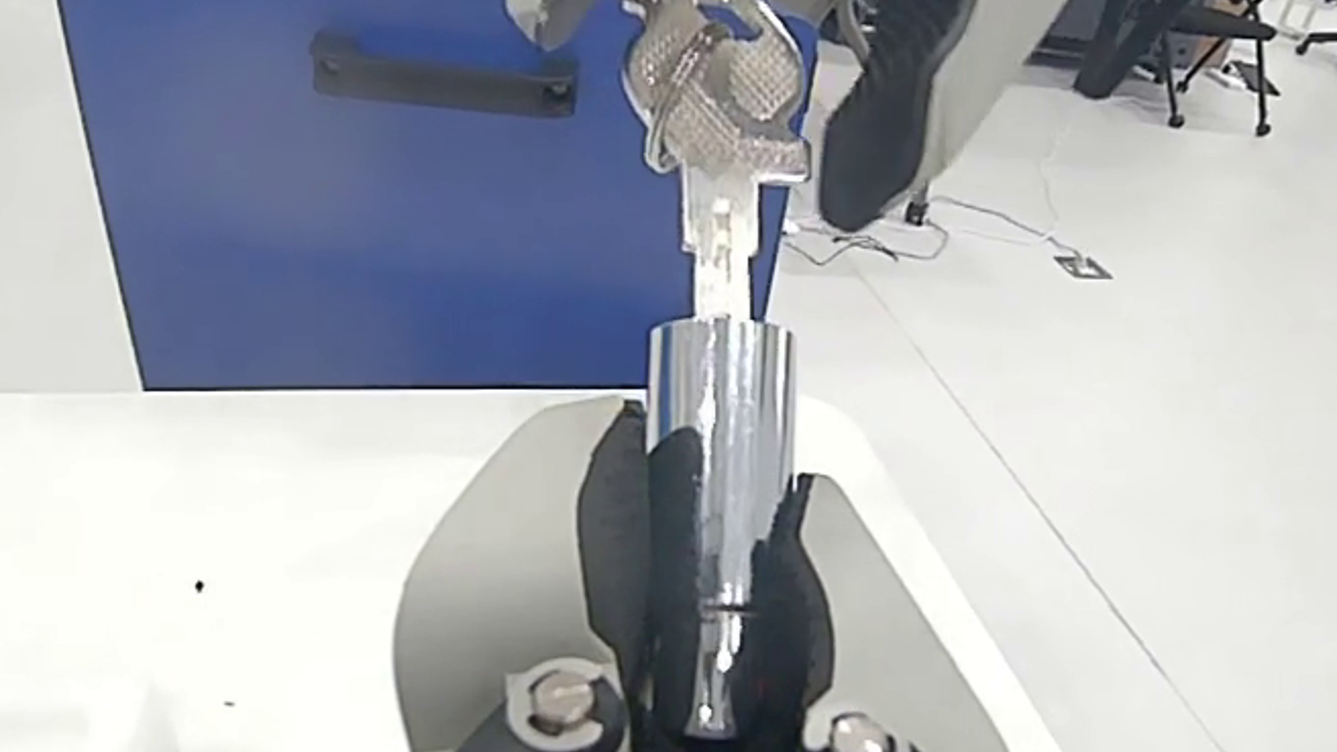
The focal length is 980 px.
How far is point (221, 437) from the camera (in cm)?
51.6
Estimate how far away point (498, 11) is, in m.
0.517
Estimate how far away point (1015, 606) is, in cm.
150.1
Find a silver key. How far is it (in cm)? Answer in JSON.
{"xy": [720, 94], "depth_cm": 12.5}
